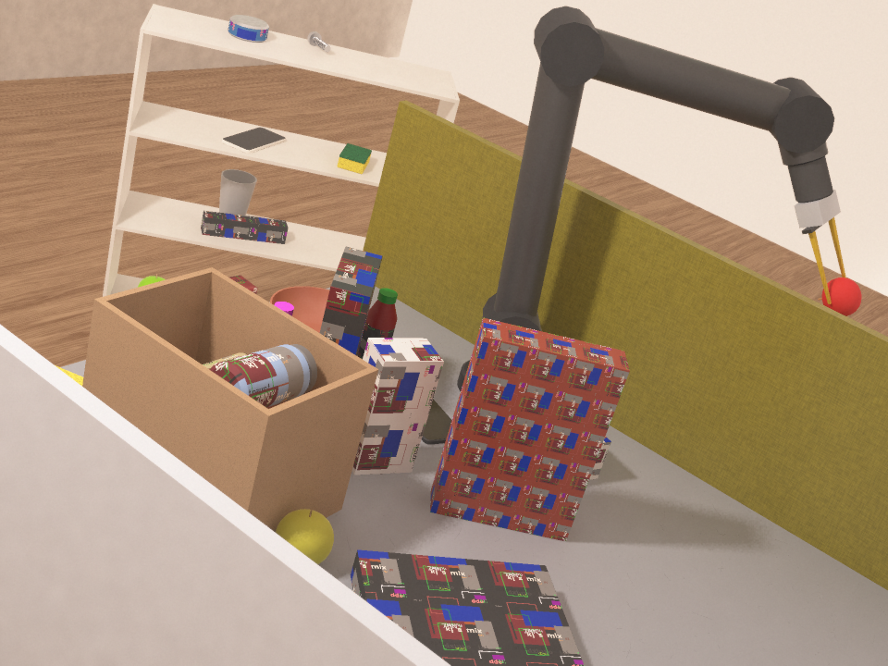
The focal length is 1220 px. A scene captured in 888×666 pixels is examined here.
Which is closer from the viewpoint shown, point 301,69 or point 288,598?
point 288,598

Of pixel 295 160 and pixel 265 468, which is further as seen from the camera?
pixel 295 160

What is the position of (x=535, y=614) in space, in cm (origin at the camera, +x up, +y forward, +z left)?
(-33.9, 146.3, -11.0)

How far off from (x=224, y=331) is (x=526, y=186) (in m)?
0.50

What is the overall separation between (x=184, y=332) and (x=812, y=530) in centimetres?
97.3

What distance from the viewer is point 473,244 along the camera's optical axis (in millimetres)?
2092

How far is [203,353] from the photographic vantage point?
66.57 inches

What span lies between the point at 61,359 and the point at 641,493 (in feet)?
6.87

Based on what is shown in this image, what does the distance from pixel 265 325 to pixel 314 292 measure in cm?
46.9

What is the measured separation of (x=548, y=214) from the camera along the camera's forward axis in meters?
1.82

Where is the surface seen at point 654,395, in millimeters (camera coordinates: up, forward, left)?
(-100, 1945, -337)

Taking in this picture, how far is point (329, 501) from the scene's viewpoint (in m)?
1.58

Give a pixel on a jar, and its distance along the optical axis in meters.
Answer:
[271,374], 1.474 meters

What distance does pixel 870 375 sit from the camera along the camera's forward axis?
1725 millimetres

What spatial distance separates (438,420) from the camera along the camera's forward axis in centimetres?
186.8

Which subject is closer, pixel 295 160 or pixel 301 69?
pixel 295 160

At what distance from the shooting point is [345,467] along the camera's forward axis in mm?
1573

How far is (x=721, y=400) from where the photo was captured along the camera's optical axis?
1.88 metres
